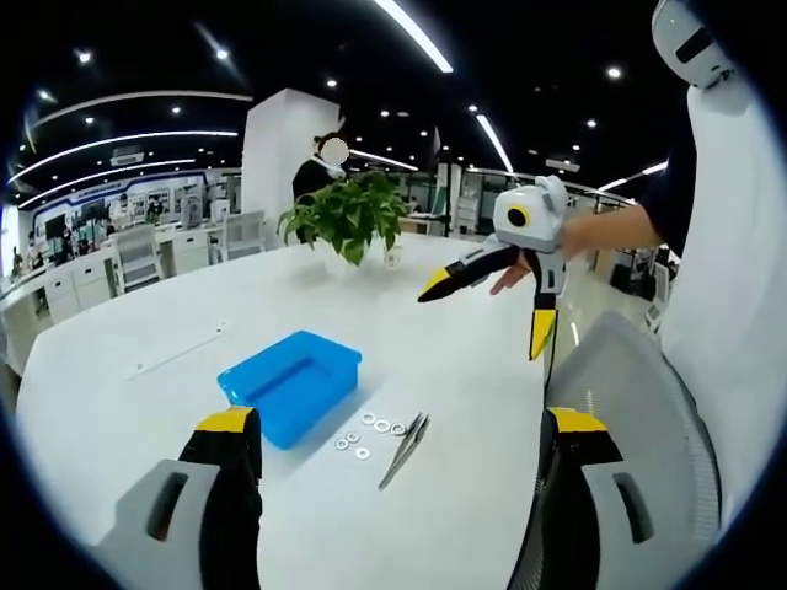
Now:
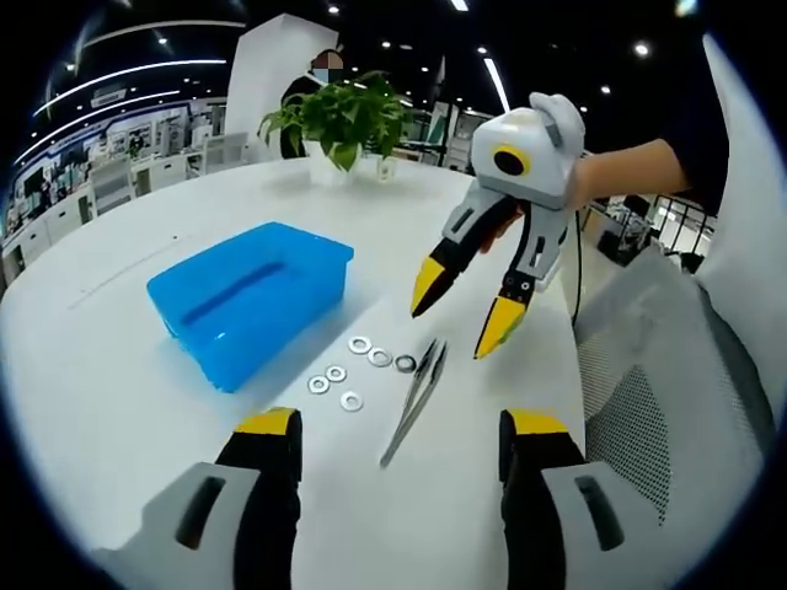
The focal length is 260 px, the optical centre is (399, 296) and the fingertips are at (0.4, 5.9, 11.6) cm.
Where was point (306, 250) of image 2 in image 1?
[329, 353]
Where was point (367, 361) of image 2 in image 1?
[373, 429]
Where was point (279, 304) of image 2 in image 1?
[315, 397]
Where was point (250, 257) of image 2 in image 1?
[288, 357]
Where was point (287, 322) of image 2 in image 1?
[319, 407]
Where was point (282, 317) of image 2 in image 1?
[316, 404]
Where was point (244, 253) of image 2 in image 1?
[284, 354]
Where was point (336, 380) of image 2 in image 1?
[353, 441]
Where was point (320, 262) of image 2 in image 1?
[338, 364]
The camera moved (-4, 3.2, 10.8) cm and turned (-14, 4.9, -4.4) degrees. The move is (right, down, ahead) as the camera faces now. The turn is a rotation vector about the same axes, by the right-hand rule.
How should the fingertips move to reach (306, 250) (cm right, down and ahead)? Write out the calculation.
Match in image 1: (329, 353)
Lens distortion: too large to triangulate
Estimated depth ≈ 25.8 cm
Right of the camera ≈ -9.7 cm
Down from the camera ≈ -4.8 cm
From the fingertips = (right, down, depth) − fingertips = (-9.7, -4.8, 25.8) − (0.4, 5.9, 11.6) = (-10.1, -10.7, 14.2) cm
Between the fingers? no
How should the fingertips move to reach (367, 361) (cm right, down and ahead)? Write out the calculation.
Match in image 1: (373, 429)
Lens distortion: too large to triangulate
Estimated depth ≈ 19.8 cm
Right of the camera ≈ -2.5 cm
Down from the camera ≈ 5.2 cm
From the fingertips = (right, down, depth) − fingertips = (-2.5, 5.2, 19.8) − (0.4, 5.9, 11.6) = (-2.9, -0.7, 8.2) cm
Between the fingers? no
